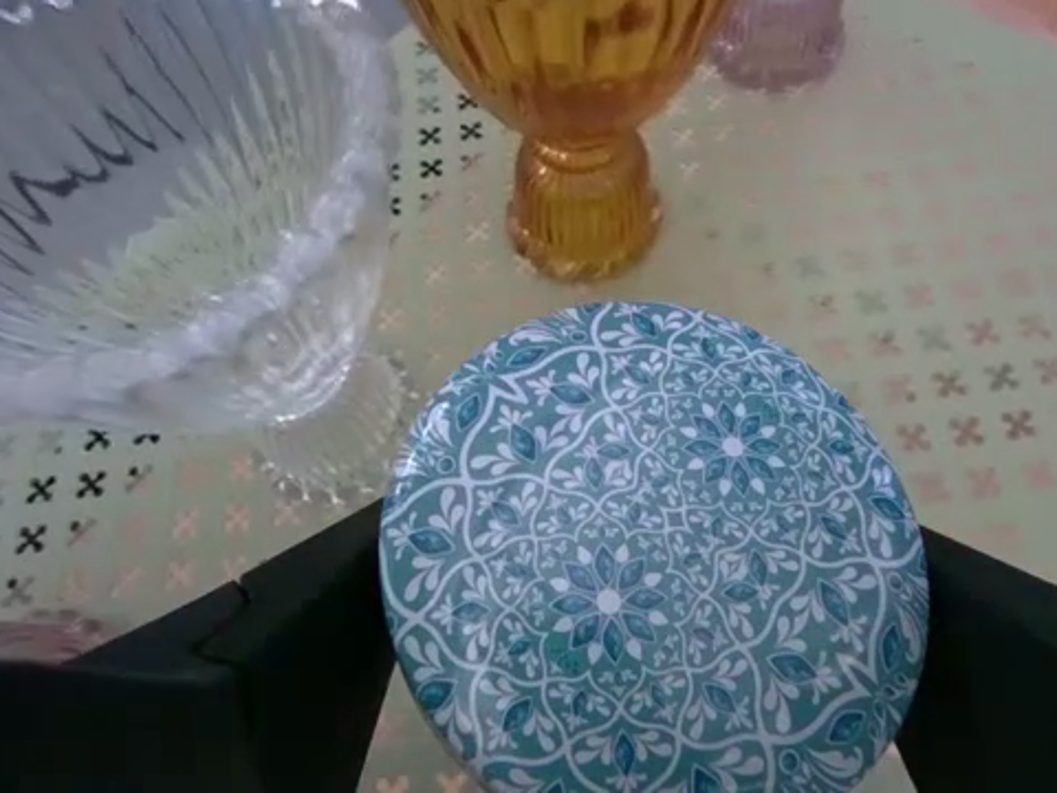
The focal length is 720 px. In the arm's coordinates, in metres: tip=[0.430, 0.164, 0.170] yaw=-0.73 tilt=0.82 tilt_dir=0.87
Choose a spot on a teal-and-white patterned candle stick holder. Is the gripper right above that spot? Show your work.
Teal-and-white patterned candle stick holder: at (657, 553)
Spot straight below the gripper: (620, 528)
Gap right in the picture ≈ 0.002 m
Gap up in the picture ≈ -0.013 m
Picture right, in the arm's axes = (cos(yaw), sin(yaw)) = (cos(-0.73), sin(-0.73)) = (0.745, -0.667)
Picture up, in the arm's axes = (-sin(yaw), cos(yaw)) = (0.667, 0.745)
Move = gap right × picture right + gap up × picture up = 0.002 × (0.745, -0.667) + (-0.013) × (0.667, 0.745) = (-0.007, -0.011) m
Target = tip + move = (0.430, 0.164) + (-0.007, -0.011) = (0.423, 0.153) m
Length of the move = √((-0.007)² + (-0.011)²) = 0.013 m
Lined up (within 0.02 m)? 0.013 < 0.02, so yes
